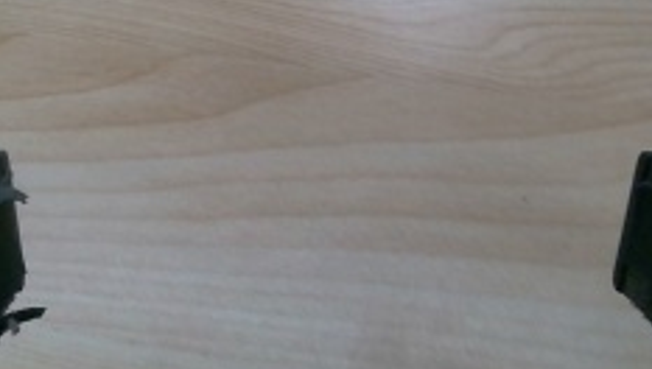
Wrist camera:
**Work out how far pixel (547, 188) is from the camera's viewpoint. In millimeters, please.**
It's about 162 millimeters away.

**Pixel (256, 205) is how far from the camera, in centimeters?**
I'd say 15.5 centimeters.

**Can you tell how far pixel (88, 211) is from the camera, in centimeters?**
I'd say 15.1 centimeters.

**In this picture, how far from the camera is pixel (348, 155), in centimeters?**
Estimated at 16.4 centimeters.

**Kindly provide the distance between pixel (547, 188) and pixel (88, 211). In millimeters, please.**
Around 117 millimeters.

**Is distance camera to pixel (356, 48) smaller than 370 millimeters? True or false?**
true

